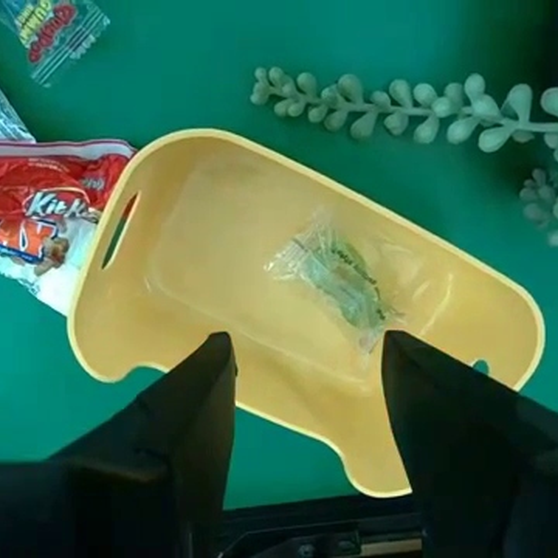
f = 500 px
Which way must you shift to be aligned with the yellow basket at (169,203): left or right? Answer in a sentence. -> Aligning the TCP with the yellow basket at (169,203) requires a shift to the left.
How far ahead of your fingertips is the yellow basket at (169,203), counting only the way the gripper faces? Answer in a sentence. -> Counting only the direction the gripper points, the yellow basket at (169,203) is ahead of the jaw tips by 11.4 centimetres.
